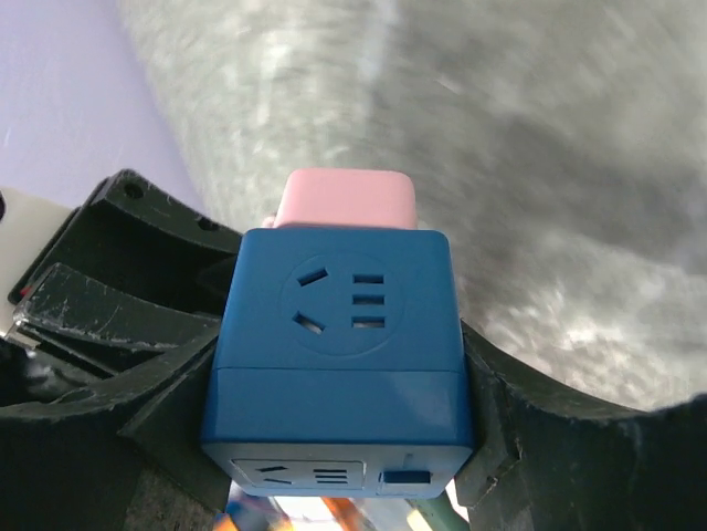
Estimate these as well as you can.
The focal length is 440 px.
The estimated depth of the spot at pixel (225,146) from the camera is 43.4 cm.
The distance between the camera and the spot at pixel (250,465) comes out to 10.2 cm.
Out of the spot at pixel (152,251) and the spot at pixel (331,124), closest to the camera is the spot at pixel (152,251).
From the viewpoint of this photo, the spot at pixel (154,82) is 52.9 cm away.
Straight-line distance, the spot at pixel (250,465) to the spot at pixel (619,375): 15.7 cm.
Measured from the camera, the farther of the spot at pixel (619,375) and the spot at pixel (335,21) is the spot at pixel (335,21).
